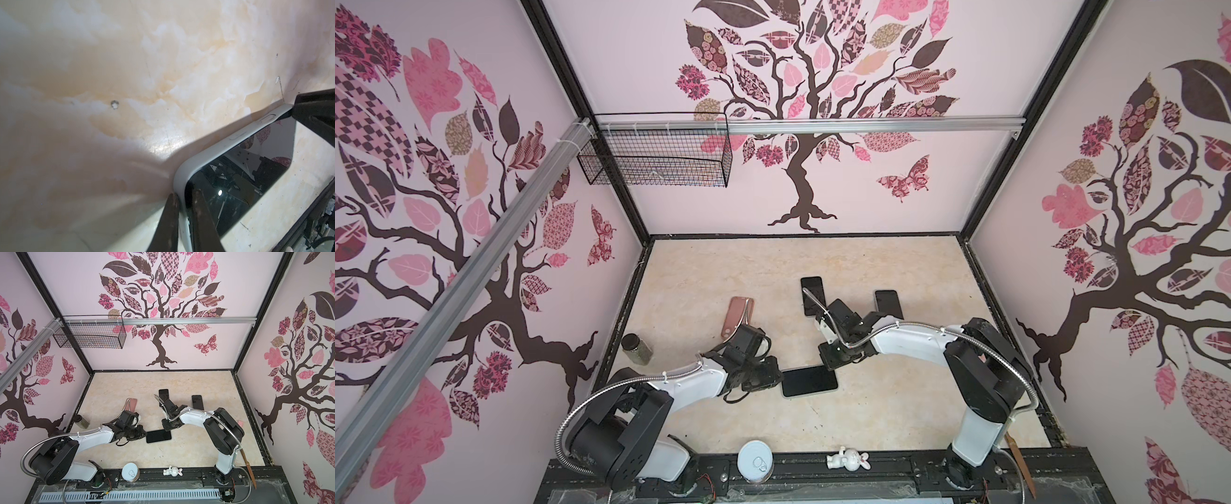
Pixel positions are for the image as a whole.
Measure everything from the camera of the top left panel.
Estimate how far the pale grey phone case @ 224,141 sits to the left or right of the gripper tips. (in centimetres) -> Right by 3.1 cm
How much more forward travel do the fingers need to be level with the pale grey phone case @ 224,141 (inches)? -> Approximately 1.3 in
